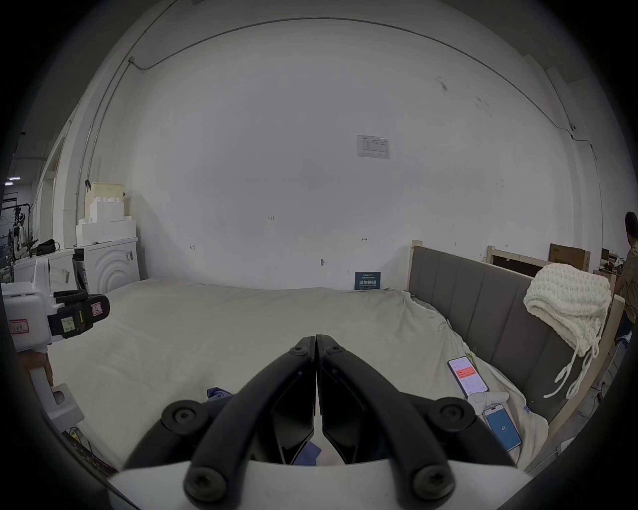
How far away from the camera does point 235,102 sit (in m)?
1.044

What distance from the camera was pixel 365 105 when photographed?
1.051 meters

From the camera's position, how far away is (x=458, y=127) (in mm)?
1036

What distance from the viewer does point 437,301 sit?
2.529 feet

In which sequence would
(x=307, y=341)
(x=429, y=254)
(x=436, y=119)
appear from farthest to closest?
1. (x=436, y=119)
2. (x=429, y=254)
3. (x=307, y=341)

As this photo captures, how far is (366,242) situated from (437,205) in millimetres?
615

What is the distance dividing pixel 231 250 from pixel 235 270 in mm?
137

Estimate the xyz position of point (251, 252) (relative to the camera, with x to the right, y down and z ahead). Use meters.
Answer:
(-0.462, -0.023, 1.222)

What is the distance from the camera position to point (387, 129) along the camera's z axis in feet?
3.545

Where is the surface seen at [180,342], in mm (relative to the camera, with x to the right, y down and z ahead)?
(-506, 316, 517)

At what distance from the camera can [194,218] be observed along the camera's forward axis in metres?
1.190

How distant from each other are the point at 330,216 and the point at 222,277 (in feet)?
2.874

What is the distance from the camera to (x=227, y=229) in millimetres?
1201

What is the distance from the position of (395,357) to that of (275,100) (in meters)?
1.652

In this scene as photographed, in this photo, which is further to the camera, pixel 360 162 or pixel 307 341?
pixel 360 162

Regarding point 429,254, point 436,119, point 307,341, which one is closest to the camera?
point 307,341

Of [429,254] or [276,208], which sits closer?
[429,254]

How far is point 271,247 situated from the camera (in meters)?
1.217

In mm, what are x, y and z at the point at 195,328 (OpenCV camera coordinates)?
(-505, 298, 626)

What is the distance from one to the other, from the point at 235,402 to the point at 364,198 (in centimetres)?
123.6

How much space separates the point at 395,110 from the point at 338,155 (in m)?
0.615

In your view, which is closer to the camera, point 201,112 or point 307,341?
point 307,341

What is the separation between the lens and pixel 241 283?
1.252m
